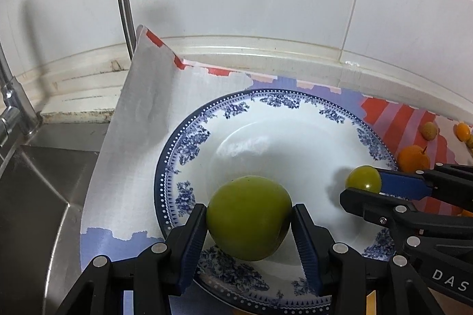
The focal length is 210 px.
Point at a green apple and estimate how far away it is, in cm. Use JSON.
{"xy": [248, 210], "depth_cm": 9.6}
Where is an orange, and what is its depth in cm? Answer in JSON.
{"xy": [413, 158], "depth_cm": 15.8}
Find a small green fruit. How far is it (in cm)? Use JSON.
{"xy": [364, 178], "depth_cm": 13.9}
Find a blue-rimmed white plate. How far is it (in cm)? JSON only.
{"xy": [298, 139], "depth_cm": 19.6}
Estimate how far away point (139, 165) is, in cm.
15.9
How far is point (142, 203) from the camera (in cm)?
15.1
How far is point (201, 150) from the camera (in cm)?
17.5
